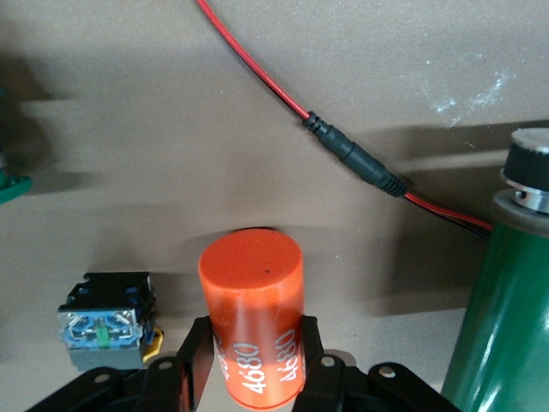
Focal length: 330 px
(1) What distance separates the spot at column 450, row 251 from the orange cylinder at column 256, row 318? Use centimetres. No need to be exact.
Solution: 12 cm
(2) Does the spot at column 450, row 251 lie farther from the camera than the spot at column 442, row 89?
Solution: yes
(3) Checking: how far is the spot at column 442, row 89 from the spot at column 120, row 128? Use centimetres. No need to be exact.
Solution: Close to 14 cm.
